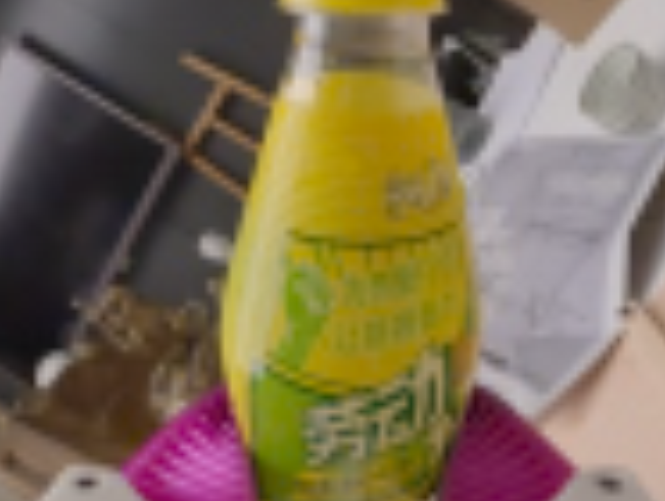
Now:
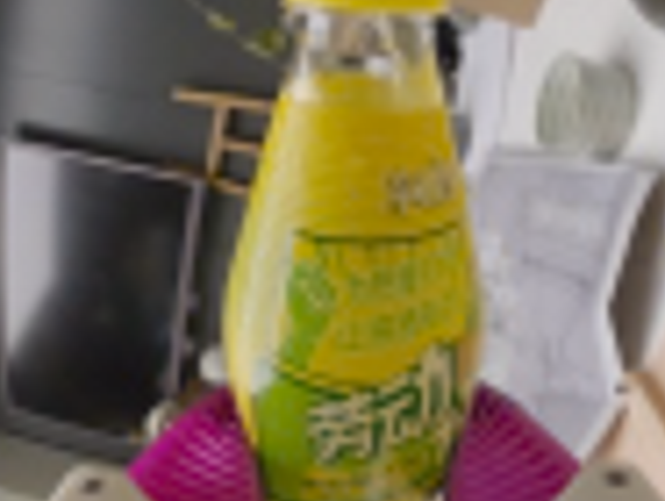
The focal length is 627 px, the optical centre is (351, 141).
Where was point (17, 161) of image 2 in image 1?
[11, 65]
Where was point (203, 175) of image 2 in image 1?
[181, 143]
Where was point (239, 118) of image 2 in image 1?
[234, 102]
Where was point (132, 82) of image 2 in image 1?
[146, 32]
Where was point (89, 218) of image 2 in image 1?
[57, 145]
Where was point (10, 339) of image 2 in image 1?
out of view
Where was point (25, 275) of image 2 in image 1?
out of view
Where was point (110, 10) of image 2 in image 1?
out of view
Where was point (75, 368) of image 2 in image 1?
out of view
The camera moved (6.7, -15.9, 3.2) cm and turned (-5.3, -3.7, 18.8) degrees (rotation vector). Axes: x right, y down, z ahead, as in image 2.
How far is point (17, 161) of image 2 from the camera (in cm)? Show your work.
Match in image 1: (11, 65)
Lens distortion: too large to triangulate
Depth: about 238.4 cm
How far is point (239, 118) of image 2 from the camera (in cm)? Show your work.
Match in image 1: (234, 102)
Lens distortion: small
With the camera's turn undone = (234, 102) rotated by (5.3, 3.7, -18.8) degrees = (258, 78)
Disparity in y = 78 - 118 = -40 px
Pixels from centre = 78 - 141 = -63 px
Depth = (focal length * move down - pixels from centre * move ahead) / disparity = (627 * (-15.9) - (-63) * 3.2) / (-40) = (-9969.3 - (-201.6)) / (-40) = -9767.7 / (-40) = 244.2 cm
